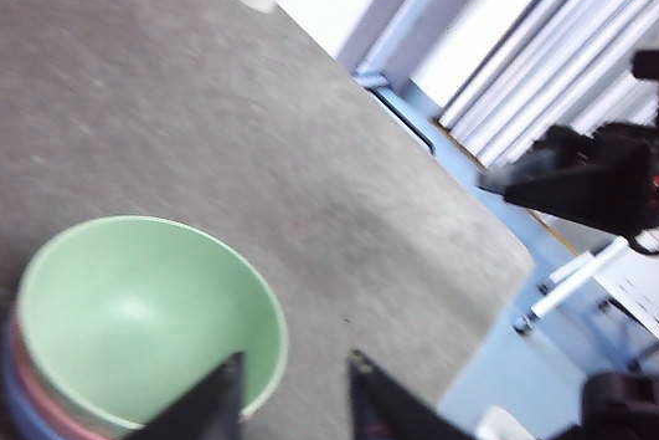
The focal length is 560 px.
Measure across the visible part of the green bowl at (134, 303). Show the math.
Physical size ≈ 15.9 cm
Edge pixels: (24, 343), (276, 298)
Apparent size = √((276 - 24)² + (343 - 298)²) = 256 px
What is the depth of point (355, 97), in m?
1.01
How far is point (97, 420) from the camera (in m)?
0.28
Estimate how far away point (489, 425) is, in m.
0.59
